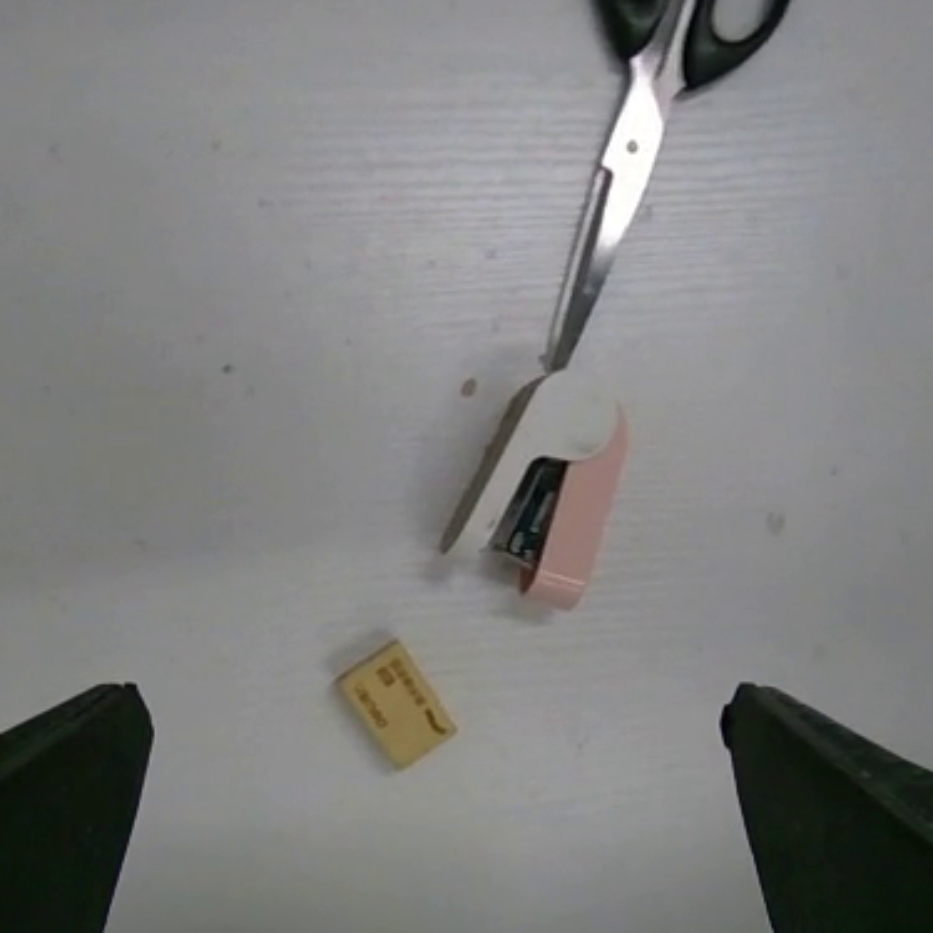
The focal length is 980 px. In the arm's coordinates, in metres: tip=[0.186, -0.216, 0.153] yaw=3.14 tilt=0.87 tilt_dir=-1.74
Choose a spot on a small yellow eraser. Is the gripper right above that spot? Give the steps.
Small yellow eraser: pixel (386, 690)
Going straight down, the gripper lands at: (361, 636)
Gap right in the picture ≈ 0.006 m
Gap up in the picture ≈ -0.015 m
Picture right, in the arm's axes = (cos(yaw), sin(yaw)) = (cos(3.14), sin(3.14)) = (-1.000, 0.002)
Picture up, in the arm's axes = (-sin(yaw), cos(yaw)) = (-0.002, -1.000)
Move = gap right * picture right + gap up * picture up = 0.006 * (-1.000, 0.002) + (-0.015) * (-0.002, -1.000) = (-0.006, 0.015) m
Goal = tip + move = (0.186, -0.216) + (-0.006, 0.015) = (0.180, -0.201) m
Distance to move = sqrt((-0.006)^2 + 0.015^2) = 0.016 m
Lined up (within 0.02 m)? 0.016 < 0.02, so yes
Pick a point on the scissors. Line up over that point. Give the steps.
Scissors: pixel (670, 43)
Going straight down, the gripper lands at: (361, 636)
Gap right in the picture ≈ 0.093 m
Gap up in the picture ≈ 0.178 m
Picture right, in the arm's axes = (cos(yaw), sin(yaw)) = (cos(3.14), sin(3.14)) = (-1.000, 0.002)
Picture up, in the arm's axes = (-sin(yaw), cos(yaw)) = (-0.002, -1.000)
Move = gap right * picture right + gap up * picture up = 0.093 * (-1.000, 0.002) + 0.178 * (-0.002, -1.000) = (-0.093, -0.178) m
Goal = tip + move = (0.186, -0.216) + (-0.093, -0.178) = (0.093, -0.394) m
Distance to move = sqrt((-0.093)^2 + (-0.178)^2) = 0.201 m
Lined up before moving (within 0.02 m)? 0.201 >= 0.02, so no
